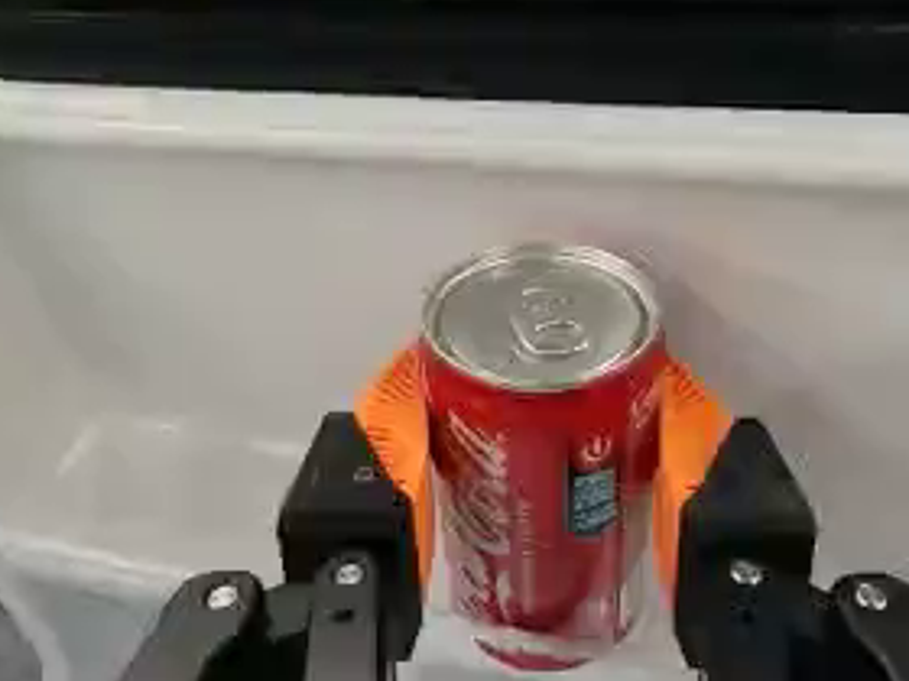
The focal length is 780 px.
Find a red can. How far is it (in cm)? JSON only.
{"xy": [543, 478], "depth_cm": 16.8}
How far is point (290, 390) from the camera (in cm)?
25.5
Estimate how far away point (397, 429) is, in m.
0.161
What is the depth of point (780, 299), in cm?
19.7
